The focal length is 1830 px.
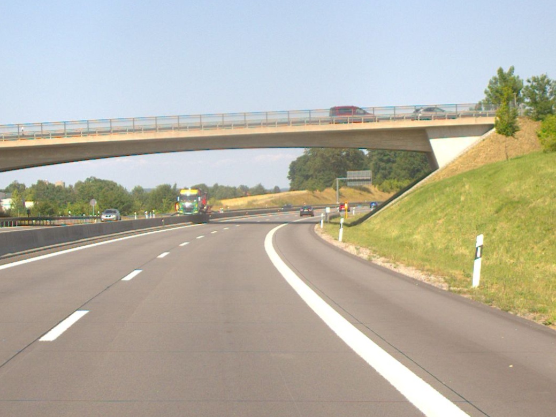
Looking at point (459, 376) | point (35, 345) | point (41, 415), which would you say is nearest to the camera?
point (41, 415)

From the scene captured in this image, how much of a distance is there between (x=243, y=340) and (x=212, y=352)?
1695 millimetres

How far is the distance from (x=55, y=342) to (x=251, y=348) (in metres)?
2.19

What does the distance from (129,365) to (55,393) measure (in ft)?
8.78

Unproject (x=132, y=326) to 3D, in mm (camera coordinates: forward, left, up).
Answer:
(22977, 1831, -1467)

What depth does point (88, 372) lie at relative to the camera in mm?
16500

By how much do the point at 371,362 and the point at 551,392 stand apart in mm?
2835

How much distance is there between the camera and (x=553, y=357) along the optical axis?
730 inches

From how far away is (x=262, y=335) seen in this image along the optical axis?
21.2m

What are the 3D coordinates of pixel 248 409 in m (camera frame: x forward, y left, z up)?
(13.65, 0.22, -1.49)

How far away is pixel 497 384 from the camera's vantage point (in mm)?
15715

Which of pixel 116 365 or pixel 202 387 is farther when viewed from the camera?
pixel 116 365

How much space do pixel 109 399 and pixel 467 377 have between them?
3.72 m

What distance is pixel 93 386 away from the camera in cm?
1518

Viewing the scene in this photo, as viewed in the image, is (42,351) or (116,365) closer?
(116,365)

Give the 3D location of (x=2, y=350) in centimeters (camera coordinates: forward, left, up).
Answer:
(1871, 282, -144)

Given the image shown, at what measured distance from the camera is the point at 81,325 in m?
22.9

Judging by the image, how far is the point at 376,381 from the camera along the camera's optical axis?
631 inches

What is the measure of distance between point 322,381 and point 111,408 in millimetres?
2781

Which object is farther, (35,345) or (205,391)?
(35,345)

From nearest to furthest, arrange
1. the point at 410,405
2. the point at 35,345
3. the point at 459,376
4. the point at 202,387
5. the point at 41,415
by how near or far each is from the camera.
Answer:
the point at 41,415, the point at 410,405, the point at 202,387, the point at 459,376, the point at 35,345

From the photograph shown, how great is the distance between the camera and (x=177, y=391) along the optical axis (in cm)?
1488

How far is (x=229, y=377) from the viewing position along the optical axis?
52.9 ft
